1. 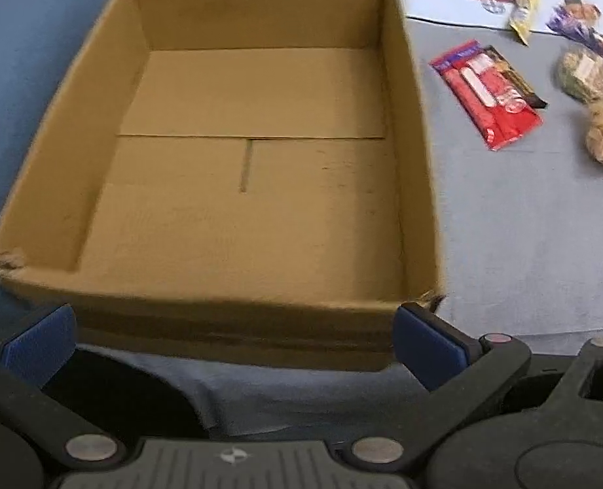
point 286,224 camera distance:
39.8 centimetres
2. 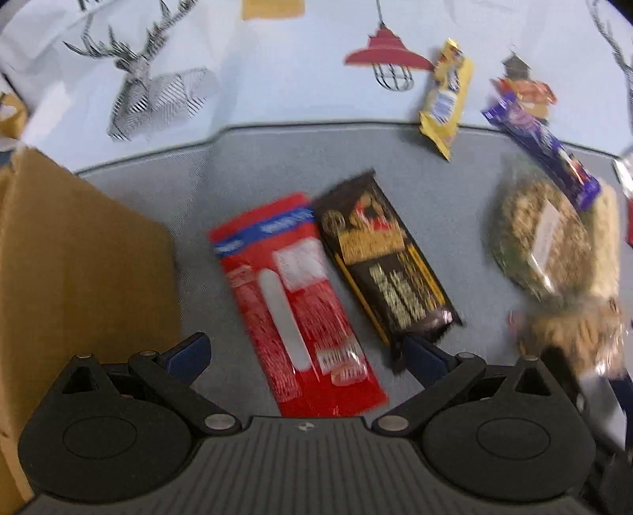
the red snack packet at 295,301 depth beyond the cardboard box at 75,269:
7.6 centimetres
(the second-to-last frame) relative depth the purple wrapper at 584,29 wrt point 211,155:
7.2 centimetres
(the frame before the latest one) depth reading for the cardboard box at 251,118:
45.8 centimetres
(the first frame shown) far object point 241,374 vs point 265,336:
point 241,374
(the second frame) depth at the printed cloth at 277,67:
19.9 centimetres
